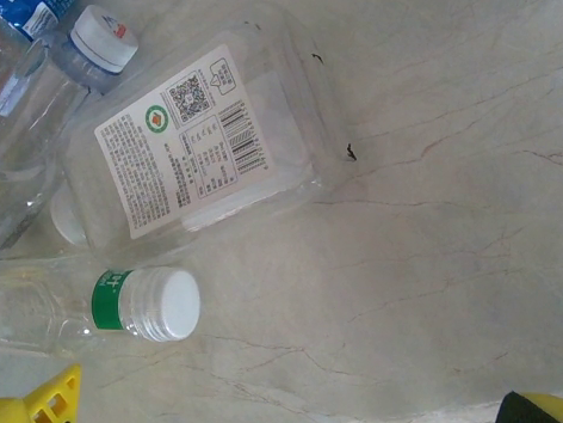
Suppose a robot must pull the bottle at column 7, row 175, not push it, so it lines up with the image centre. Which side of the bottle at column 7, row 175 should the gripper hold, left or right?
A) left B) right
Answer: B
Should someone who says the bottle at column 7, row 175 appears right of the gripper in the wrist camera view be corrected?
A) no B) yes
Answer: B
